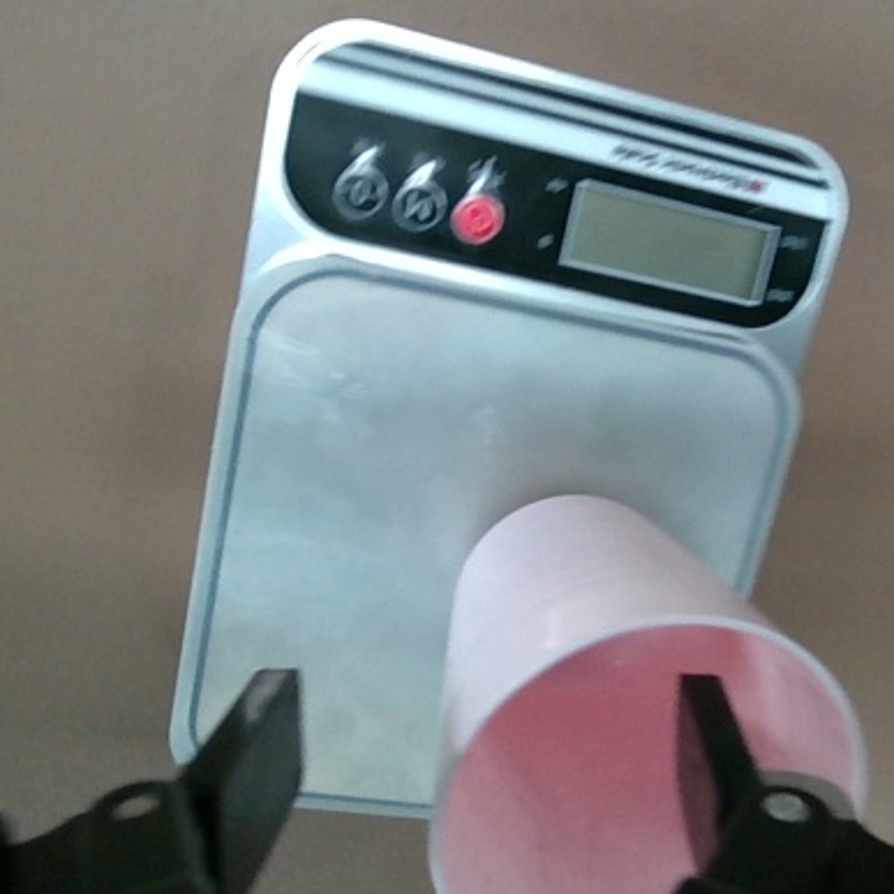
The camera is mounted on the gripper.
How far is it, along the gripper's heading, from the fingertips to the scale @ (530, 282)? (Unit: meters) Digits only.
0.067

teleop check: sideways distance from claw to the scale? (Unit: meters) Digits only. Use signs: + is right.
+0.006

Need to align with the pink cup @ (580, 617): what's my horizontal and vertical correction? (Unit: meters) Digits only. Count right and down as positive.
+0.016, -0.022

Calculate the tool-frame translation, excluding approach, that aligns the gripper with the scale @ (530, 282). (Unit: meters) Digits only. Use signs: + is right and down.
+0.006, -0.080

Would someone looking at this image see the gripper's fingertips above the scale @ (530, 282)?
no

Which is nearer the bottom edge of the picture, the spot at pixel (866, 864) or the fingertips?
the spot at pixel (866, 864)

